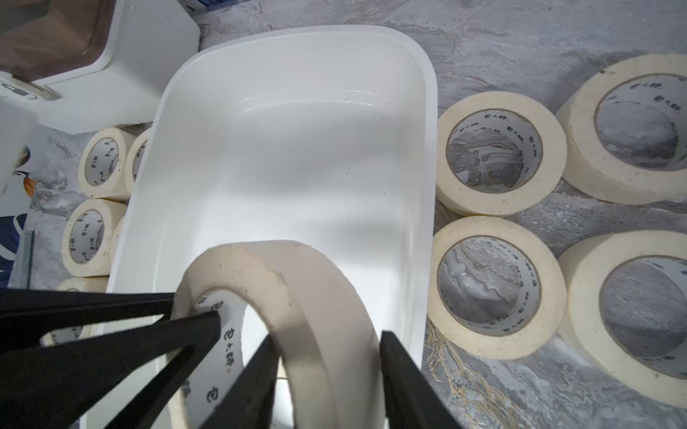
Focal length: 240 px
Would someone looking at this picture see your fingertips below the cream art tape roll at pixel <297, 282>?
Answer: Yes
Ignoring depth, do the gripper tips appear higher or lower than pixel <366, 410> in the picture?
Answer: Higher
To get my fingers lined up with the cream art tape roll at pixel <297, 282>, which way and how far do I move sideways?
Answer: Left: 1.2 centimeters
